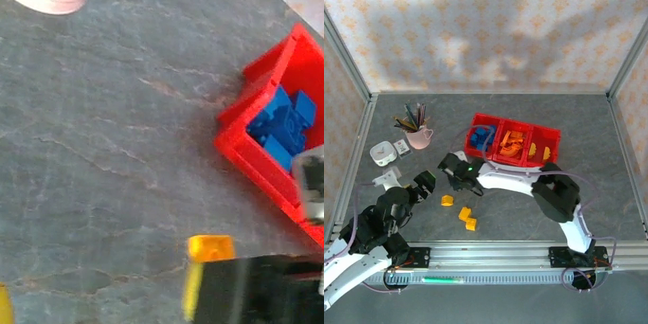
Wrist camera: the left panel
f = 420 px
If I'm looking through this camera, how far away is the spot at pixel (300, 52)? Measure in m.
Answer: 0.451 m
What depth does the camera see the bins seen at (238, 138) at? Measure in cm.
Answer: 36.6 cm
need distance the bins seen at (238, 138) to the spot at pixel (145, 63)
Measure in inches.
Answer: 4.5 in
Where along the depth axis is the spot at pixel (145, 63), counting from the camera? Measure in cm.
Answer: 39.6 cm
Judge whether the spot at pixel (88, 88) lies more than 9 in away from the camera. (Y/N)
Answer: Y
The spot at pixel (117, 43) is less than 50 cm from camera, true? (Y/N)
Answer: Y
